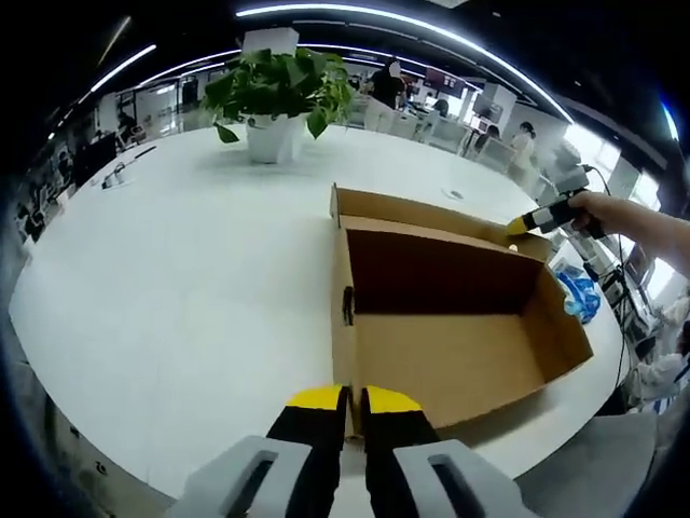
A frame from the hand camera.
Compute the depth difference, point (258, 253) minus point (265, 354).

about 7.9 centimetres

Is the shoe box at (454, 325) in excess of 30 centimetres from the lens?

nope

Depth to point (170, 335), please.

about 17.5 centimetres

Of the two, the table at (194, 281) and point (457, 239), which is closest to the camera?

the table at (194, 281)

Point (373, 430) closer than point (529, 152)?

yep

In this image, is point (387, 132) over 370 centimetres away from the camera?

nope

